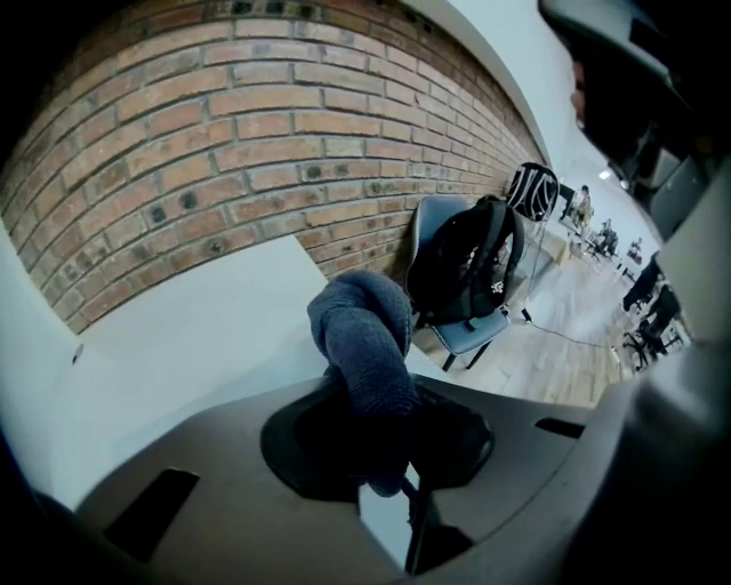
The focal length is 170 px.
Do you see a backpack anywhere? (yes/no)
Yes.
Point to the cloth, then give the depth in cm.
(366,337), 9 centimetres
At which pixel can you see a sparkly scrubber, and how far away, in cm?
I don't see any sparkly scrubber in this image.
